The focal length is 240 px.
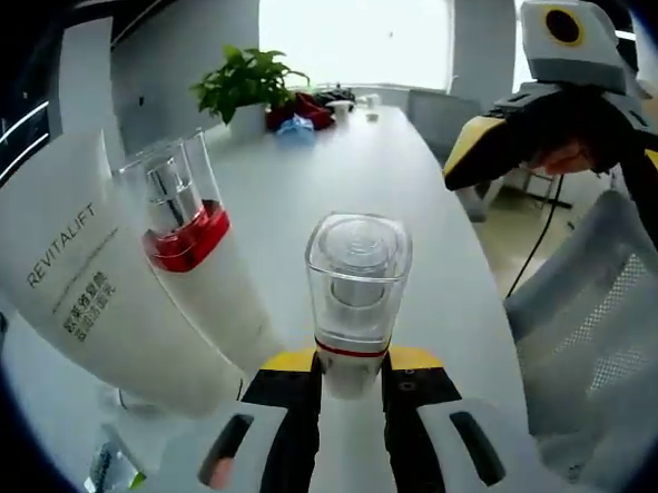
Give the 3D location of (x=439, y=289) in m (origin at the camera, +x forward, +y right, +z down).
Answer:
(0.212, 0.108, 0.043)

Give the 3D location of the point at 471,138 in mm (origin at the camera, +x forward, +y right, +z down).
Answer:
(80, 60, -47)

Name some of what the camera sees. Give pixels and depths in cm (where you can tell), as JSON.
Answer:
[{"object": "mesh chair", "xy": [599, 341]}, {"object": "small white bottle", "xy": [354, 285], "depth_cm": 5.7}, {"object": "potted plant", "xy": [248, 84], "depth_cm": 56.7}, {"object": "small green packet", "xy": [109, 465]}, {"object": "large white REVITALIFT tube", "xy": [75, 297]}, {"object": "white pump bottle", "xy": [192, 240], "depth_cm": 8.3}]

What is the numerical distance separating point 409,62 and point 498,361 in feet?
7.132

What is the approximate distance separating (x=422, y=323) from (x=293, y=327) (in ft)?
0.367

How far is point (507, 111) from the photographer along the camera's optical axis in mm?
77

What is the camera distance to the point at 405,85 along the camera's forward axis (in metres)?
1.610

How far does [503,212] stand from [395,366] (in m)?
2.231

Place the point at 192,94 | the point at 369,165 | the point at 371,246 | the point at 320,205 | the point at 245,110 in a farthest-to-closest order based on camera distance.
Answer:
the point at 192,94 > the point at 245,110 > the point at 369,165 > the point at 320,205 > the point at 371,246

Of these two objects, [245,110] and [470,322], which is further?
[245,110]

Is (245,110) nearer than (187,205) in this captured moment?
No

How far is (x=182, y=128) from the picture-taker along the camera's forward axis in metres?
2.007

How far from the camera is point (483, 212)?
3.059ft

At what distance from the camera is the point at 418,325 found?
185 mm

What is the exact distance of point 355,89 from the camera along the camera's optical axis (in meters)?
1.681

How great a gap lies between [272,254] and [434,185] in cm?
30.6

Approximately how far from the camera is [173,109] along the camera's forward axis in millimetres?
1848

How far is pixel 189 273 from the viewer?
3.25 inches
